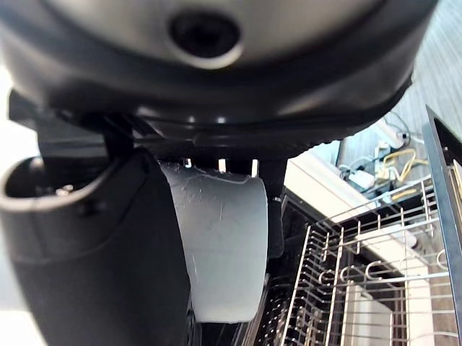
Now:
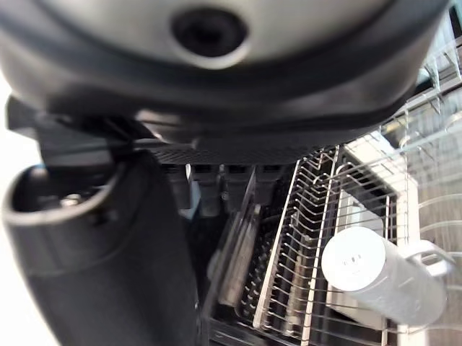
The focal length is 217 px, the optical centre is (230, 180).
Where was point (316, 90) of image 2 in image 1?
on the gripper
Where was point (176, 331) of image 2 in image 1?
on the gripper
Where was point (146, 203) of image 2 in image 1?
on the gripper
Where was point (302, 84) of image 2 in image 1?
on the gripper
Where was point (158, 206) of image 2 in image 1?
on the gripper
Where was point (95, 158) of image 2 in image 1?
moved
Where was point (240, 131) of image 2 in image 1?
on the gripper
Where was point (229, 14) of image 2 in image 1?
on the gripper
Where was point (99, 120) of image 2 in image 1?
on the gripper
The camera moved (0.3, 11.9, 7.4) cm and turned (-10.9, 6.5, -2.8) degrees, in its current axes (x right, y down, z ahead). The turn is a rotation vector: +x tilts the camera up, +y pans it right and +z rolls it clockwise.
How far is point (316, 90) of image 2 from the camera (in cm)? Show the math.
Same point in image 1: it moves with the camera, so can't triangulate
Depth ≈ 5.0 cm
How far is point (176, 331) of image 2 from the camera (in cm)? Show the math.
Same point in image 1: it moves with the camera, so can't triangulate
Depth ≈ 7.6 cm
